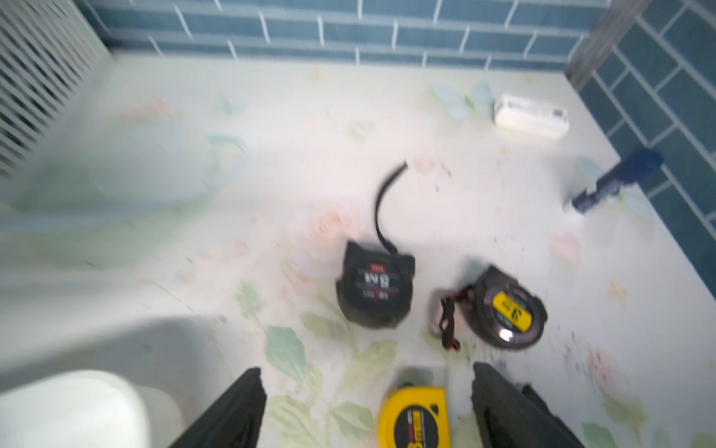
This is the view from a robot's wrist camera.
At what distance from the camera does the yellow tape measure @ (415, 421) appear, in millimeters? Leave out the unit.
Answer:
185
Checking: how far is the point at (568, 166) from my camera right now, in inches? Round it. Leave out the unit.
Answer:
14
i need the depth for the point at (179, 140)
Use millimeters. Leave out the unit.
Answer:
325
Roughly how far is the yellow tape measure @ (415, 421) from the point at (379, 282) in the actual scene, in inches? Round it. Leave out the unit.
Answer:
4
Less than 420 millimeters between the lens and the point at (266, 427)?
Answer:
Yes
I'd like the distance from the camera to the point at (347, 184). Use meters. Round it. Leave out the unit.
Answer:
0.32
